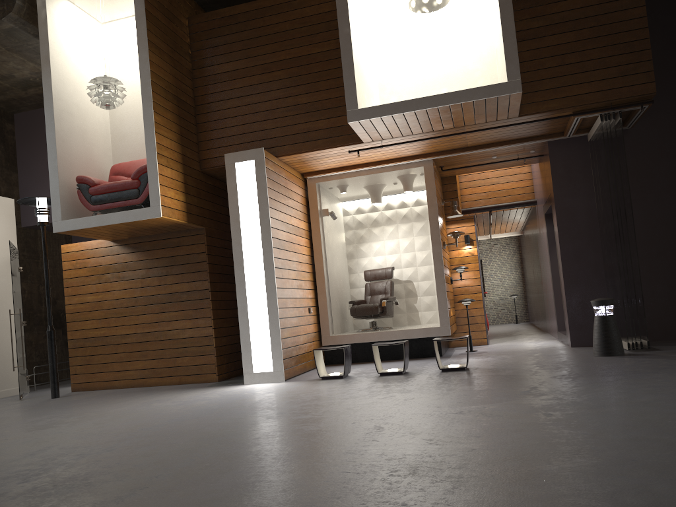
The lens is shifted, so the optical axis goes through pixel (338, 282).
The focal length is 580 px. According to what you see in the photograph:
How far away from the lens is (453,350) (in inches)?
392

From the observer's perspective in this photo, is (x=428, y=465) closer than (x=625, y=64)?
Yes

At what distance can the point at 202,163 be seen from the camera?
8472mm

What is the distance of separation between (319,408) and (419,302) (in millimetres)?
5720

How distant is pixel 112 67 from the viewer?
8.93 m

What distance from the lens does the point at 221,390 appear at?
7268 millimetres

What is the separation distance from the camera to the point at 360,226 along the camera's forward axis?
10.9m

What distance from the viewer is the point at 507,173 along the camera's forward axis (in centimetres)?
1163

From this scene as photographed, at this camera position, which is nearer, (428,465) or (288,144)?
(428,465)

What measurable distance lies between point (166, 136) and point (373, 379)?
4112 millimetres

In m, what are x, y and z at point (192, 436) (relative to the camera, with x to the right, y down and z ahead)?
(-1.10, 1.16, 4.41)

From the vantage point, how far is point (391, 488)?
2683 millimetres

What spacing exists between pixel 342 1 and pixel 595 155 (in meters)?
3.92

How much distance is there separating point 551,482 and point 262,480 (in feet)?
4.63

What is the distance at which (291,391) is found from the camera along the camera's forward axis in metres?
6.49

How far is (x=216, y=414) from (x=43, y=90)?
530cm

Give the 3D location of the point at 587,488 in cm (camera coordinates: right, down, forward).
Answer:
(104, 86, 243)

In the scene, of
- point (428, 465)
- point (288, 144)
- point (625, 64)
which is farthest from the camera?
point (288, 144)

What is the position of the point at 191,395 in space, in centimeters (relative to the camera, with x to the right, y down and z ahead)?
(-177, 136, 708)

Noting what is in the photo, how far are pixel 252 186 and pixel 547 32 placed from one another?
4.21 m

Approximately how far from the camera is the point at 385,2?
340 inches

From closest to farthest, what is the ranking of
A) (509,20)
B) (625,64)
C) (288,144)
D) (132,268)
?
(509,20) < (625,64) < (288,144) < (132,268)

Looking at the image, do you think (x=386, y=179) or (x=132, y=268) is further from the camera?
(x=386, y=179)
